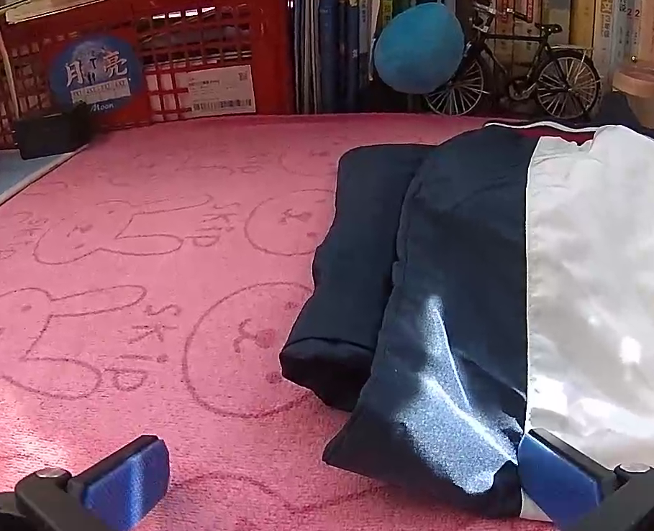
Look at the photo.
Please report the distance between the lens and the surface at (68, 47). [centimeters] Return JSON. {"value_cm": 43.5}
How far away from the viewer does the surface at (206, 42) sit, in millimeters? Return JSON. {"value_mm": 423}
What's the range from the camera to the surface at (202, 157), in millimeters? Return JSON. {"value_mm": 391}
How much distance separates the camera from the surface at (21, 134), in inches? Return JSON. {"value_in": 17.3}
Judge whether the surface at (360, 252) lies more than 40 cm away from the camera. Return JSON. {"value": false}
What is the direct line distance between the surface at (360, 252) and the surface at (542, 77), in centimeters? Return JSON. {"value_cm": 34.2}
